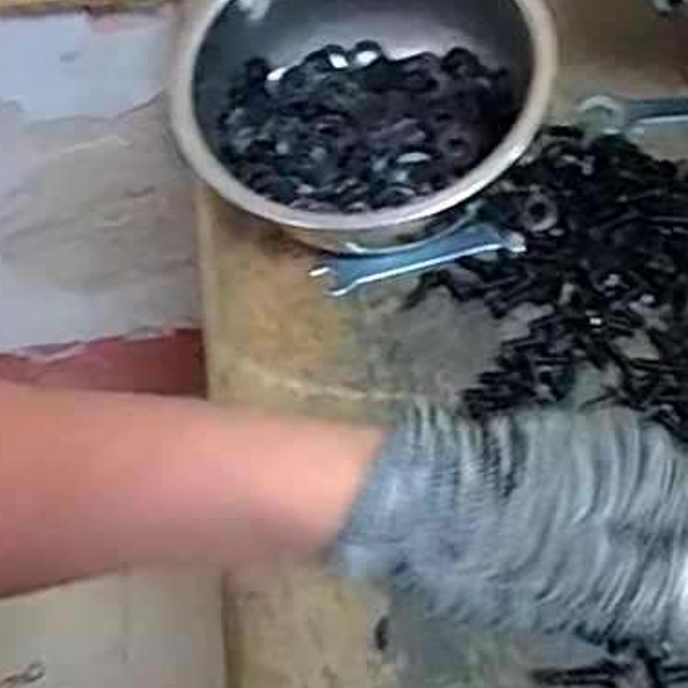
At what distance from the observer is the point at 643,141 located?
1.759 ft

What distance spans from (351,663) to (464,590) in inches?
5.56

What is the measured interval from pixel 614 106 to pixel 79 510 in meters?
0.381

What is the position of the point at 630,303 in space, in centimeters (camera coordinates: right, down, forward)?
(13.5, -1.9, 47.8)

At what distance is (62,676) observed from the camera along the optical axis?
1.138 m

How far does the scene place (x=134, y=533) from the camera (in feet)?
1.012

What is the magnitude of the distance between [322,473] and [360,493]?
0.013m

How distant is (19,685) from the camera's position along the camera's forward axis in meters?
1.139

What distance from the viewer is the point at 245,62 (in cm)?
53.9

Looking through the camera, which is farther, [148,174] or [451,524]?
[148,174]

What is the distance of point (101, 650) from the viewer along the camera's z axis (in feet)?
3.772

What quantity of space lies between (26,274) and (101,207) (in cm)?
11.9

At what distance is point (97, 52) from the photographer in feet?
2.616

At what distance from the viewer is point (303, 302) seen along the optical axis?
490 mm

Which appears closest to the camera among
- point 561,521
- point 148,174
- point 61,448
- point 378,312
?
point 561,521

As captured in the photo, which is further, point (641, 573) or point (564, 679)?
point (564, 679)

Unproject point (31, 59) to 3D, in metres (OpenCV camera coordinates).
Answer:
(-0.236, -0.216, 0.797)

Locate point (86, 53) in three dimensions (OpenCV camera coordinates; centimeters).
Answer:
(-19.6, -22.2, 79.9)

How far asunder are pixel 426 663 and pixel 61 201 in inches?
25.98

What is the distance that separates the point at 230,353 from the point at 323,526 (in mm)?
189

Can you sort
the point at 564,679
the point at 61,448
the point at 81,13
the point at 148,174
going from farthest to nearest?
1. the point at 148,174
2. the point at 81,13
3. the point at 564,679
4. the point at 61,448

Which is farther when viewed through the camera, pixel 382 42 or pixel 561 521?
pixel 382 42

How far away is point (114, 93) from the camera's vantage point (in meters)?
0.836
